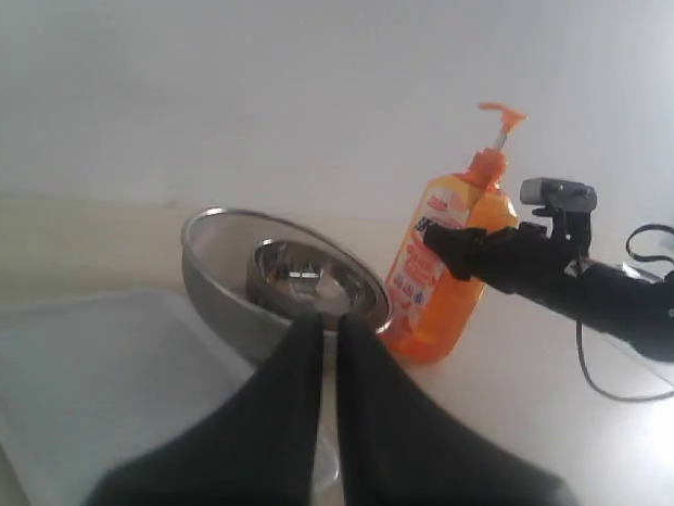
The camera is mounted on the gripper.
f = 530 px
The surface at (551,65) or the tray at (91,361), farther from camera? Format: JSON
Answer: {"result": "surface at (551,65)"}
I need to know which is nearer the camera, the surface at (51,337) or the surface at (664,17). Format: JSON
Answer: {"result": "surface at (51,337)"}
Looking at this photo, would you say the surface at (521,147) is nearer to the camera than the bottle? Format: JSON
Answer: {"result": false}
